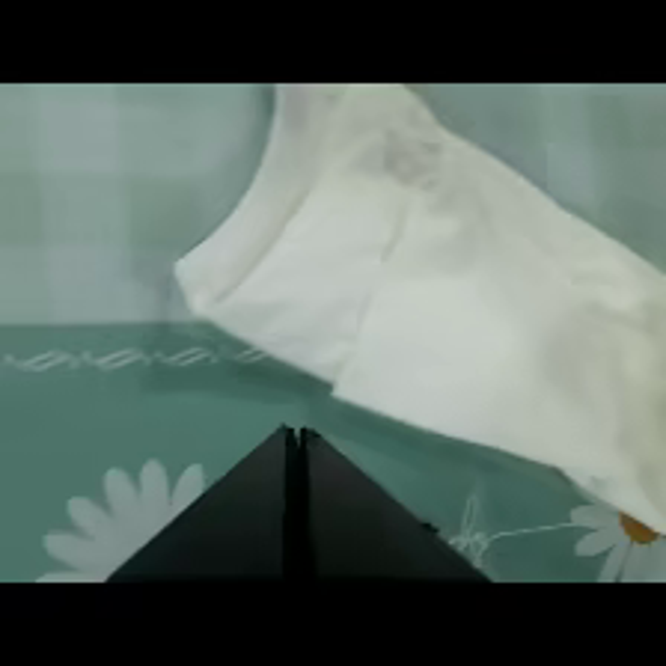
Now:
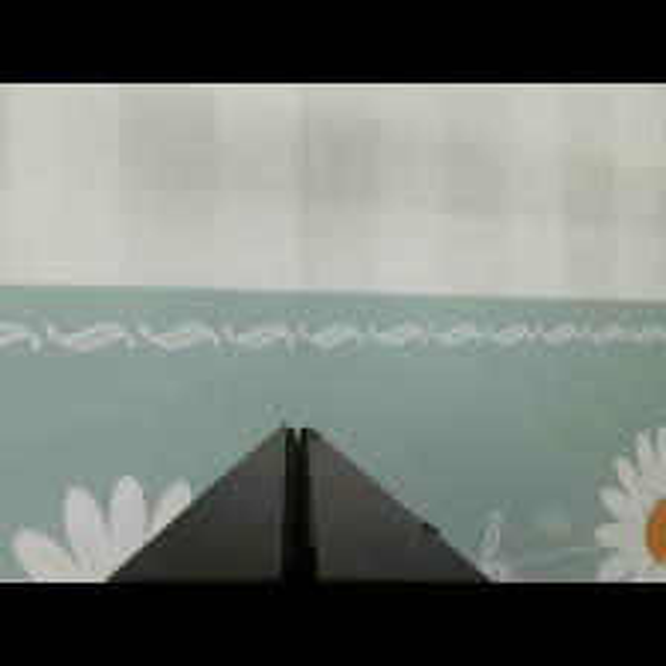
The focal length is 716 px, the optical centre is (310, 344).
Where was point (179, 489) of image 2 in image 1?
[196, 469]
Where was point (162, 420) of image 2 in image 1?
[180, 415]
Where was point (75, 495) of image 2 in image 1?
[114, 473]
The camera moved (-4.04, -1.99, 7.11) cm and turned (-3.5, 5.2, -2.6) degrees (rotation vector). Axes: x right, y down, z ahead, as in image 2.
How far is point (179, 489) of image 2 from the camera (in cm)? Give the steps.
In image 1: (196, 469)
Lens distortion: small
With the camera's turn undone = (196, 469) rotated by (3.5, -5.2, 2.6) degrees = (125, 419)
Parallax in y = 419 - 489 = -70 px
Pixels from centre = 419 - 344 = 75 px
Depth = (focal length * move down - pixels from centre * move ahead) / parallax = (716 * (-1.99) - 75 * 7.11) / (-70) = (-1424.84 - 533.25) / (-70) = -1958.09 / (-70) = 28.0 cm
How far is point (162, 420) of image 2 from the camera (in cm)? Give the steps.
In image 1: (180, 415)
Lens distortion: small
With the camera's turn undone = (180, 415) rotated by (3.5, -5.2, 2.6) degrees = (110, 365)
Parallax in y = 365 - 420 = -55 px
Pixels from centre = 365 - 344 = 21 px
Depth = (focal length * move down - pixels from centre * move ahead) / parallax = (716 * (-1.99) - 21 * 7.11) / (-55) = (-1424.84 - 149.31) / (-55) = -1574.15 / (-55) = 28.6 cm
